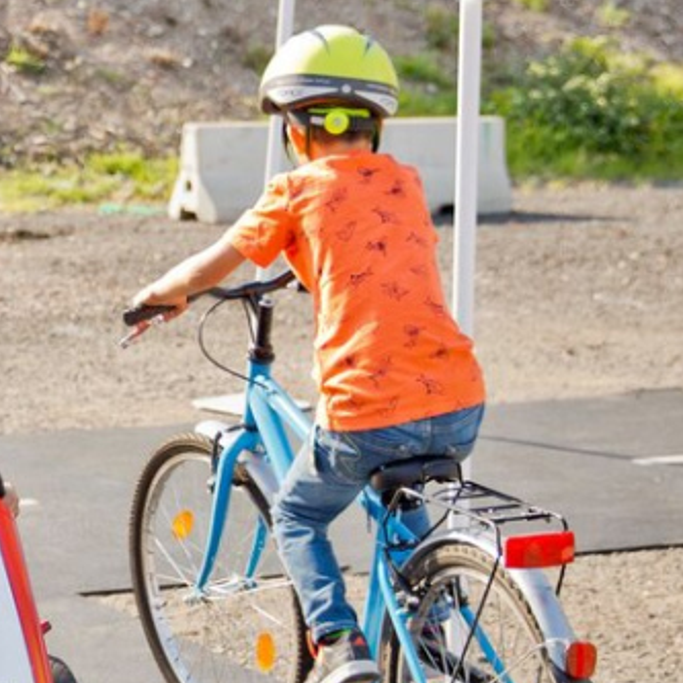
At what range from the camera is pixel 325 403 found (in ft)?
16.7

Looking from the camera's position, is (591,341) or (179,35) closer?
(591,341)

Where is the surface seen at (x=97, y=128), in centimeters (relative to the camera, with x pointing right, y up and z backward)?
(-187, 163, -1771)

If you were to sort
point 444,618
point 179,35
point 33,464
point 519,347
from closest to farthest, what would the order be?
point 444,618, point 33,464, point 519,347, point 179,35

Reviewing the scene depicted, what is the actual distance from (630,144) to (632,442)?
32.8 feet

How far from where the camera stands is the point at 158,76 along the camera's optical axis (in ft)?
61.3

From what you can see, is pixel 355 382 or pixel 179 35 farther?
pixel 179 35

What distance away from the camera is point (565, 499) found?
8.62m

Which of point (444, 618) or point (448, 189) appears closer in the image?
point (444, 618)

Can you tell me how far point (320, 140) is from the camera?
5265 mm

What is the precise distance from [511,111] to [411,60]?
3.98 ft

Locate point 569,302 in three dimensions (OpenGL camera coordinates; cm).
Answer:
(127, 22, -1312)

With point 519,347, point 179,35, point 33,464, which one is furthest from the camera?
point 179,35

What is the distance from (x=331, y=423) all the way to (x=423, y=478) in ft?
0.79

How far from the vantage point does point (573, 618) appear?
7084mm

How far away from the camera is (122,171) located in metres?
17.2

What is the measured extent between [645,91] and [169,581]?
1450cm

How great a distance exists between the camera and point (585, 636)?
6.90 meters

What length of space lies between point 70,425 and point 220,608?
3611mm

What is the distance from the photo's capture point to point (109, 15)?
19239 millimetres

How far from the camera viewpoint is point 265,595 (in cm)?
581

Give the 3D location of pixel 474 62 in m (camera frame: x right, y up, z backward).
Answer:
(0.39, 0.81, -6.83)

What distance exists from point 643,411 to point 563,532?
5.70m
